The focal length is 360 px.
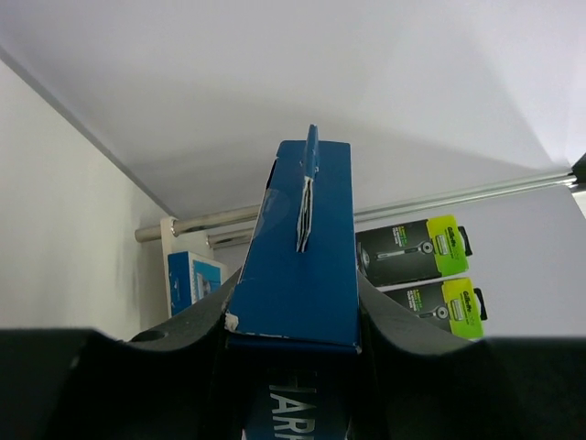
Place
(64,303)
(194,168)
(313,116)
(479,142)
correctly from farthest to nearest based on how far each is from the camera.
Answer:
(479,142), (194,168), (313,116), (64,303)

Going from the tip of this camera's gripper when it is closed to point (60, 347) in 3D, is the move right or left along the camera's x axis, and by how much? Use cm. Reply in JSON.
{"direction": "left", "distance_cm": 2.0}

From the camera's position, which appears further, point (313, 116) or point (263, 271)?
point (313, 116)

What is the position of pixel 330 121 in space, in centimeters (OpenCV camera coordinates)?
(5.4, -16.8, 60.6)

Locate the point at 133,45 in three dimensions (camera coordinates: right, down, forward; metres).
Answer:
(-0.201, -0.214, 0.433)

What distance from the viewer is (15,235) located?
0.364 metres

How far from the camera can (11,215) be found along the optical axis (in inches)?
14.35

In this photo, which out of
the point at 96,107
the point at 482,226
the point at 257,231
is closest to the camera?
the point at 257,231

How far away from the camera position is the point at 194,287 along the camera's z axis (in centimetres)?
54.2

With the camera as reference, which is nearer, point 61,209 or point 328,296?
point 328,296

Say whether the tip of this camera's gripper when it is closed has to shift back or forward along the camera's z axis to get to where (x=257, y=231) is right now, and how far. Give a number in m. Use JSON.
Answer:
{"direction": "back", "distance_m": 0.034}

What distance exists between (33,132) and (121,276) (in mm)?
224

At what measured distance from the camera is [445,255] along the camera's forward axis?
0.598 metres

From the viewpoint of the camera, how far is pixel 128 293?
0.542 m

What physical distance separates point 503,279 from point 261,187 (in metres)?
0.573

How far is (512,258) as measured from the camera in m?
0.811

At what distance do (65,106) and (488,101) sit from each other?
66.4 cm

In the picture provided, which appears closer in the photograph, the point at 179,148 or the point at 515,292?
the point at 179,148

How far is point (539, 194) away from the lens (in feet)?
2.821

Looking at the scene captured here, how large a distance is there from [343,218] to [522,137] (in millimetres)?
761

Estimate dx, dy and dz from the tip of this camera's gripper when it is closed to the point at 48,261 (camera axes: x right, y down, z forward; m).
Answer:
(-0.279, 0.027, 0.251)

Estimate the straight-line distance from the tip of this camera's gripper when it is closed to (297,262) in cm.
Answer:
4.6

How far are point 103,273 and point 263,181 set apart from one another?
1.159 feet

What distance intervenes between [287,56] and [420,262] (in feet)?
1.255

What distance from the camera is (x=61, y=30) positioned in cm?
40.5

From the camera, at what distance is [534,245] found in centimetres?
81.5

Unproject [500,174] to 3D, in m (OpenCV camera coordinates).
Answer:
(0.482, -0.111, 0.851)
